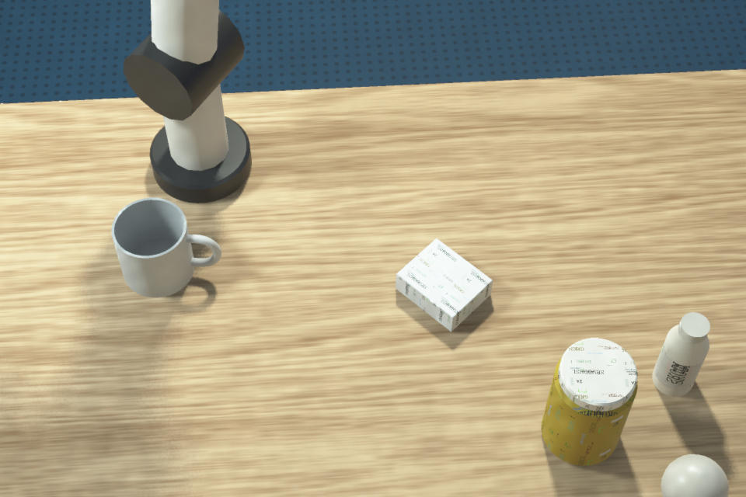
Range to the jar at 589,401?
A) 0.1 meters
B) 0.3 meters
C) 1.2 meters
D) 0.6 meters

C

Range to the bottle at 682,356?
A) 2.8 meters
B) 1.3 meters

B

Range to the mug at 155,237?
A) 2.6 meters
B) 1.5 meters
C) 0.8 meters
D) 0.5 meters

B

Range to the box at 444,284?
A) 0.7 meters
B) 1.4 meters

B

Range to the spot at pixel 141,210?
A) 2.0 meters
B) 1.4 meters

B

